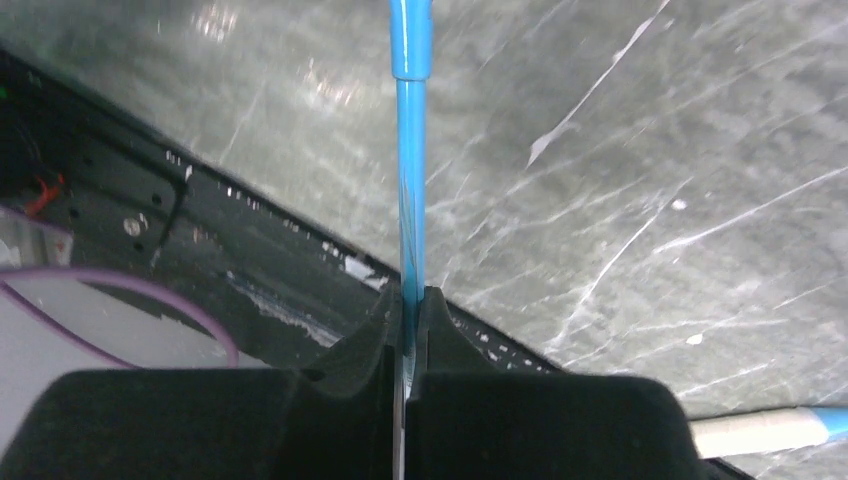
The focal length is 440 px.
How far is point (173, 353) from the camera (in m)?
0.325
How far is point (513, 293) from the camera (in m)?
0.283
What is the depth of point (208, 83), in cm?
22.8
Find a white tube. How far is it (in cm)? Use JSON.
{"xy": [784, 429], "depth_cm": 30.5}
